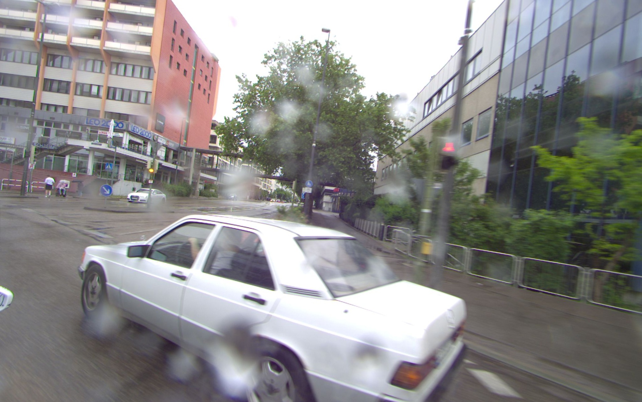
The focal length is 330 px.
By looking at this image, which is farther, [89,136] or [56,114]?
[56,114]

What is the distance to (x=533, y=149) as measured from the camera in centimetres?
865

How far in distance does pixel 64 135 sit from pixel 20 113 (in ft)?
22.7

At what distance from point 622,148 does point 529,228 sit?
2826mm

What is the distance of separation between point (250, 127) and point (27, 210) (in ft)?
52.1

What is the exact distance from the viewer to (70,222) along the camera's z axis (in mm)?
11563

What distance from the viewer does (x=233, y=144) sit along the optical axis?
26.6m

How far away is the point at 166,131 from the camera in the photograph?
55.4 meters

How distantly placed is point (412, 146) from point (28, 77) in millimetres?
63815

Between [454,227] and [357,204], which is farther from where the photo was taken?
[357,204]

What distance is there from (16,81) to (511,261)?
233 feet

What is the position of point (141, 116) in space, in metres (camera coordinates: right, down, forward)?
(-27.80, -13.85, 50.80)

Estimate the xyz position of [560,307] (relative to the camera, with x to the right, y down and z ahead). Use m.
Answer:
(5.15, 2.02, 7.12)

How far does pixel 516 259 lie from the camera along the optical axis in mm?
9264

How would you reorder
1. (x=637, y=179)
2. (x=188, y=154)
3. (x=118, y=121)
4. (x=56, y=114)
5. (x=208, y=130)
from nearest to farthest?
(x=637, y=179)
(x=56, y=114)
(x=118, y=121)
(x=188, y=154)
(x=208, y=130)

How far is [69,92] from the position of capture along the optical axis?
5036cm

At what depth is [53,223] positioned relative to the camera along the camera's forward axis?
10777 millimetres

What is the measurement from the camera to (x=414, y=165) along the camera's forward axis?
43.7ft

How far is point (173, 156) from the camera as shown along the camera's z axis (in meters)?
63.2

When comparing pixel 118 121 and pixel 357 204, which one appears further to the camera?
pixel 118 121

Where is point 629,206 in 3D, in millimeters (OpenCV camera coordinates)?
(6521, -78, 7006)

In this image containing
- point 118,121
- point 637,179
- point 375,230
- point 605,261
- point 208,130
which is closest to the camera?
point 637,179

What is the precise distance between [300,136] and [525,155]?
13424mm
